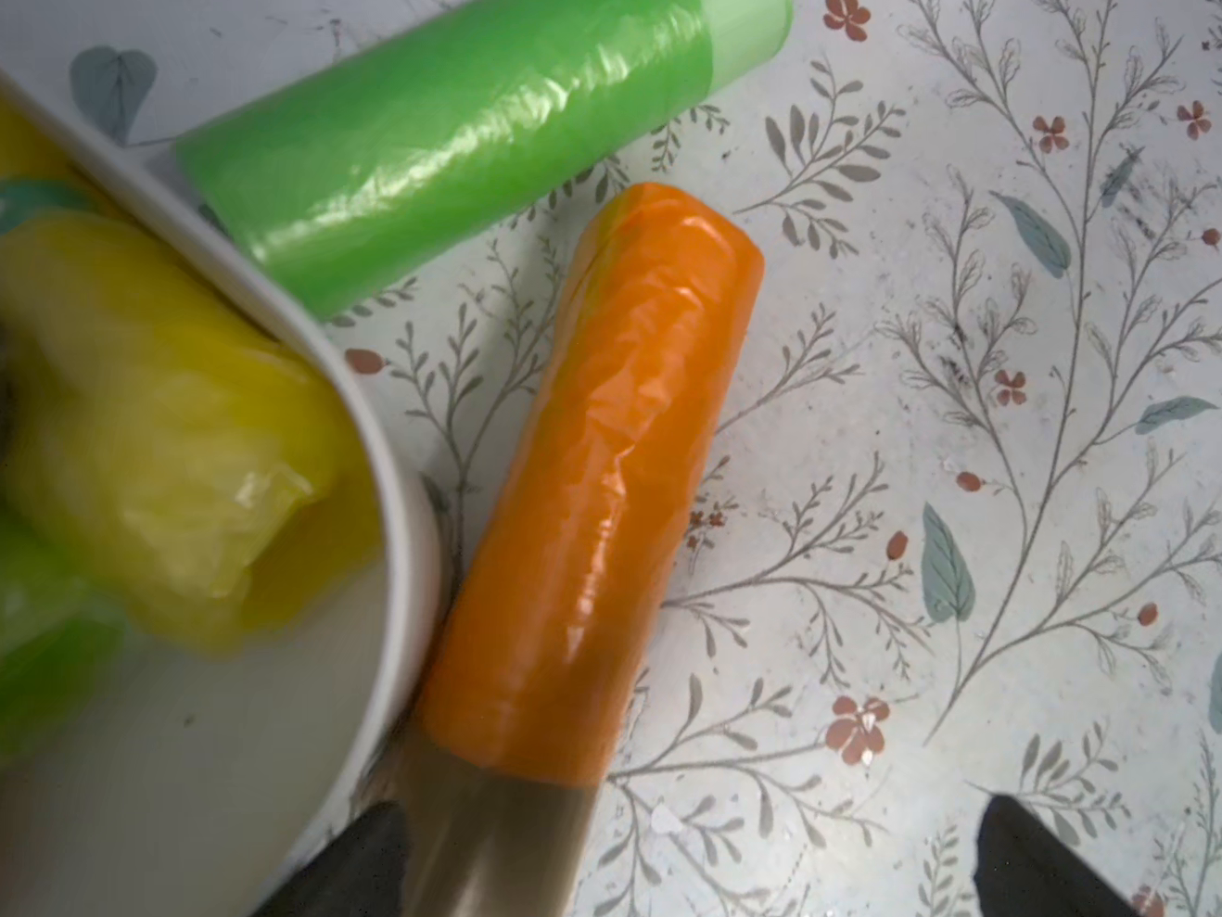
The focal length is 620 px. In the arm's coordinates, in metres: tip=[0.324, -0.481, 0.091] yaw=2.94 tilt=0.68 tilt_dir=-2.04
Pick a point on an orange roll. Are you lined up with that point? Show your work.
Orange roll: pixel (554, 611)
Where the gripper would land if it went straight down: (631, 736)
Gap right in the image ≈ -0.021 m
Gap up in the image ≈ 0.031 m
Image right, in the arm's axes = (cos(yaw), sin(yaw)) = (cos(2.94), sin(2.94)) = (-0.980, 0.200)
Image up, in the arm's axes = (-sin(yaw), cos(yaw)) = (-0.200, -0.980)
Move = gap right × image right + gap up × image up = -0.021 × (-0.980, 0.200) + 0.031 × (-0.200, -0.980) = (0.014, -0.035) m
Target = tip + move = (0.324, -0.481) + (0.014, -0.035) = (0.338, -0.516) m
Length of the move = √(0.014² + (-0.035)²) = 0.038 m
Lined up (within 0.02 m)? 0.038 ≥ 0.02, so no
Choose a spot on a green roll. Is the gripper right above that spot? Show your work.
Green roll: pixel (382, 159)
Where the gripper would land if it went straight down: (631, 736)
Gap right in the image ≈ -0.059 m
Gap up in the image ≈ 0.118 m
Image right, in the arm's axes = (cos(yaw), sin(yaw)) = (cos(2.94), sin(2.94)) = (-0.980, 0.200)
Image up, in the arm's axes = (-sin(yaw), cos(yaw)) = (-0.200, -0.980)
Move = gap right × image right + gap up × image up = -0.059 × (-0.980, 0.200) + 0.118 × (-0.200, -0.980) = (0.034, -0.127) m
Target = tip + move = (0.324, -0.481) + (0.034, -0.127) = (0.358, -0.608) m
Length of the move = √(0.034² + (-0.127)²) = 0.131 m
Lined up (within 0.02 m)? 0.131 ≥ 0.02, so no
